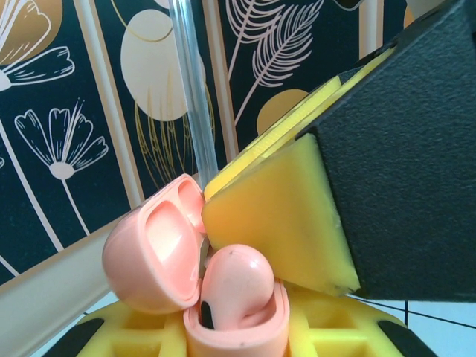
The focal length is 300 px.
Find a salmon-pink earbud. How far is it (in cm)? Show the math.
Pixel: (239, 278)
Opposite edges: (201, 287), (274, 287)
Apparent size = 274 - 201 = 73 px
Real size ≈ 1.5 cm
Depth = focal length * real size / apparent size = 300 * 1.5 / 73 = 6.2 cm
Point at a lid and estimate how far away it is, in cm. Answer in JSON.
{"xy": [151, 253], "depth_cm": 5.7}
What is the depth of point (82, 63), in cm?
53.2
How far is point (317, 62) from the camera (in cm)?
62.6
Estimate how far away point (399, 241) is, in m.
0.06
